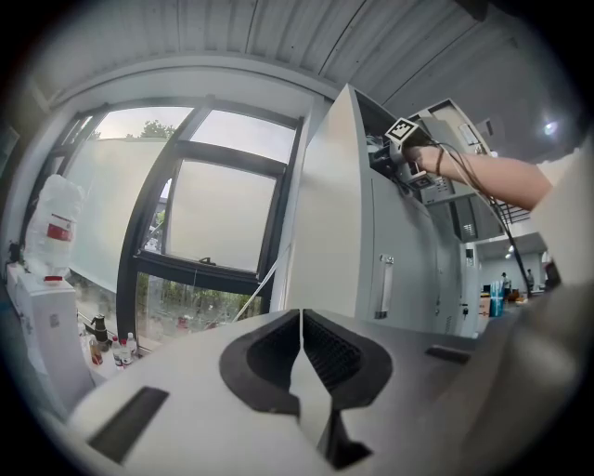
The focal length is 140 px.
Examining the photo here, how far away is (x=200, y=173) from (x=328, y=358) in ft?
4.211

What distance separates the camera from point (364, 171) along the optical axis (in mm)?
241

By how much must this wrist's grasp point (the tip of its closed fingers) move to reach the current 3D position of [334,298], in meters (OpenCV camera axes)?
(0.055, 0.054, 0.123)

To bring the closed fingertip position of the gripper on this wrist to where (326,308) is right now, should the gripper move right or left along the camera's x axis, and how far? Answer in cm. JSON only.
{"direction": "right", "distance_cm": 4.4}

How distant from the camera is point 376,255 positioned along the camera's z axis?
21.2 cm

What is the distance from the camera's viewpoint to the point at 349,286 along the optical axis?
0.673ft

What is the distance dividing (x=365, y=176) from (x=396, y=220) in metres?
0.110

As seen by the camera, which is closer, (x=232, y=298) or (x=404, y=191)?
(x=404, y=191)

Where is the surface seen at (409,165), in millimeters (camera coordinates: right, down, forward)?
(242, -160, 237)

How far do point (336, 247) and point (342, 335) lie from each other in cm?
20.9

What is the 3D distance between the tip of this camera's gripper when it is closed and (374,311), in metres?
0.154

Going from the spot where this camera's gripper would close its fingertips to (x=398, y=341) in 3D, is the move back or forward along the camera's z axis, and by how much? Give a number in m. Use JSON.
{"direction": "back", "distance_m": 0.060}

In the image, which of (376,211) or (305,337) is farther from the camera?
(376,211)

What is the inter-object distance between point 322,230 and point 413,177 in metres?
0.236

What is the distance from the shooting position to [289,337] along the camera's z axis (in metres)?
0.087

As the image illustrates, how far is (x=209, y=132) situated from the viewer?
910 millimetres

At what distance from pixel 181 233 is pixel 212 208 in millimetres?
298

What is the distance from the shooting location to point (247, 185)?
101.7 centimetres

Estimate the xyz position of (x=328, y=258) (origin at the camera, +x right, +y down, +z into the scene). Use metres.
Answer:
(0.061, 0.043, 0.285)

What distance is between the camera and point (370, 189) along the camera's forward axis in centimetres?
23.6

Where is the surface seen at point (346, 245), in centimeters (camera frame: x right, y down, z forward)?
(8.3, 1.3, 23.7)

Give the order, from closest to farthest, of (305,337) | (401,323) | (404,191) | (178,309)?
(305,337) → (401,323) → (404,191) → (178,309)

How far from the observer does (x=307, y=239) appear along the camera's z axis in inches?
16.64

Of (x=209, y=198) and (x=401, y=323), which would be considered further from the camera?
(x=209, y=198)

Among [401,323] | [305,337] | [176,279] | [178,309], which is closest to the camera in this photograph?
[305,337]

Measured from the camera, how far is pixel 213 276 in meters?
0.707

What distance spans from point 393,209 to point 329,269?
0.588 ft
